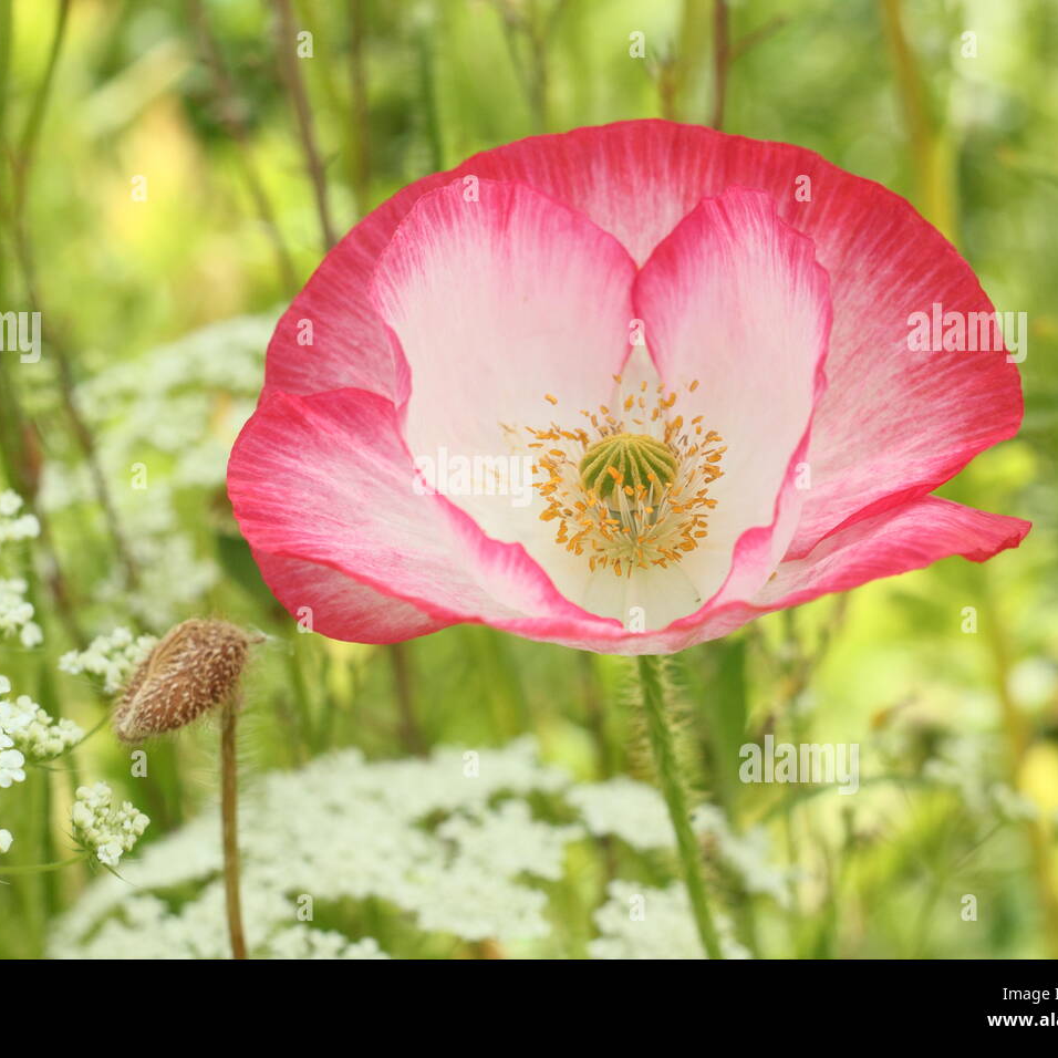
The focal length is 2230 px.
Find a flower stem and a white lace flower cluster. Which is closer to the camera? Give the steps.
Flower stem: pixel (675, 799), depth ≈ 23.1 cm
White lace flower cluster: pixel (396, 860), depth ≈ 27.1 cm
Compare the depths: 23.1 < 27.1
Answer: flower stem
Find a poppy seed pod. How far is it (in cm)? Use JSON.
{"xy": [183, 678], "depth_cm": 22.7}
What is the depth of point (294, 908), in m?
0.27
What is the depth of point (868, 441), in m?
0.23
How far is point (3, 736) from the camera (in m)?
0.22
